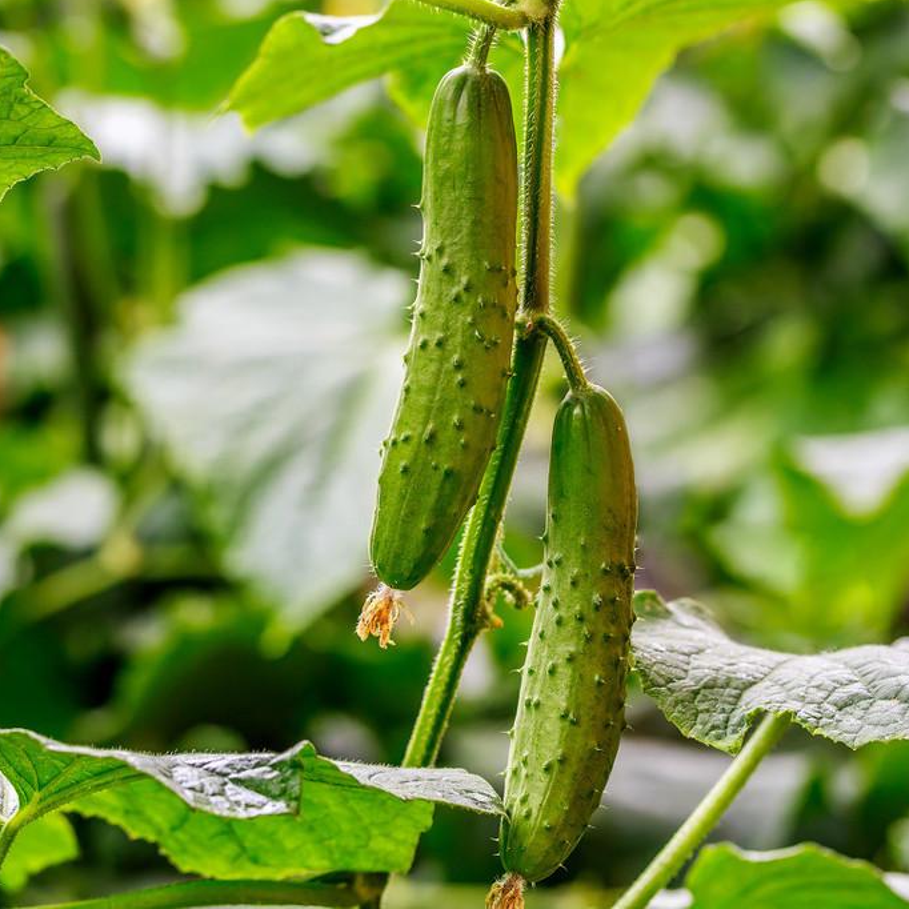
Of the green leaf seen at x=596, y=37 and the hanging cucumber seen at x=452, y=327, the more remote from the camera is the green leaf.
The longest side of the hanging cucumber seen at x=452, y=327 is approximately 10.8 centimetres.
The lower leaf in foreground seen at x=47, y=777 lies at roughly 49.6 centimetres from the camera.
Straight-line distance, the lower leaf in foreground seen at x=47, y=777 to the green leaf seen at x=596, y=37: 21.8 centimetres.
